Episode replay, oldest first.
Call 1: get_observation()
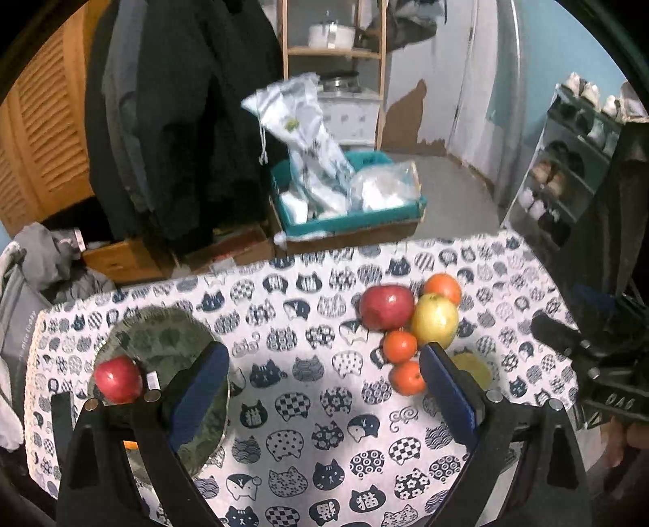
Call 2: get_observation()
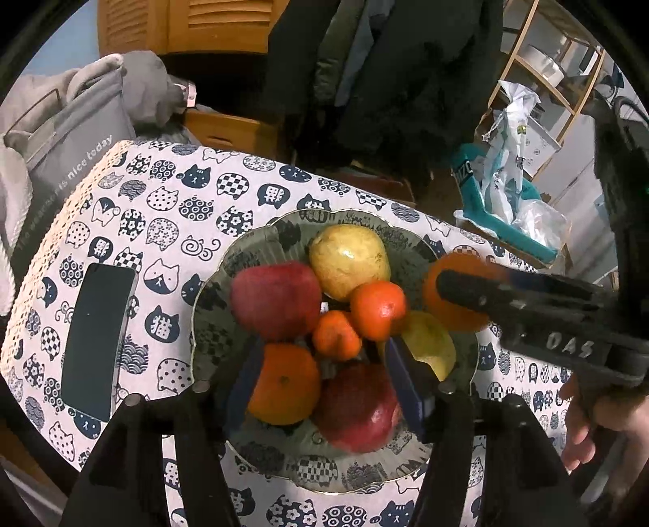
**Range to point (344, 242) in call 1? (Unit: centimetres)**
57.0 centimetres.

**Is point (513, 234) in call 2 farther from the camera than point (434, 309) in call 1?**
Yes.

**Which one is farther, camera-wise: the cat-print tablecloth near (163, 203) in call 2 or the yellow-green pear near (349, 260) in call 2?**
The cat-print tablecloth.

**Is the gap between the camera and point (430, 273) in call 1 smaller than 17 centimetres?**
No.

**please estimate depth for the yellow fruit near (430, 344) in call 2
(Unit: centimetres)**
17.9 centimetres.

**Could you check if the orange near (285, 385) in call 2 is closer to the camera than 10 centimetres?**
No.

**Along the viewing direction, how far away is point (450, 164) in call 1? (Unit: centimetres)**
157.8 centimetres.

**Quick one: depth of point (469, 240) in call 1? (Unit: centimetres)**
43.9 centimetres.

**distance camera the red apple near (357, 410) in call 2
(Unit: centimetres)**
14.8 centimetres.

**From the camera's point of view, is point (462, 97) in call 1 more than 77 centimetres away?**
Yes.

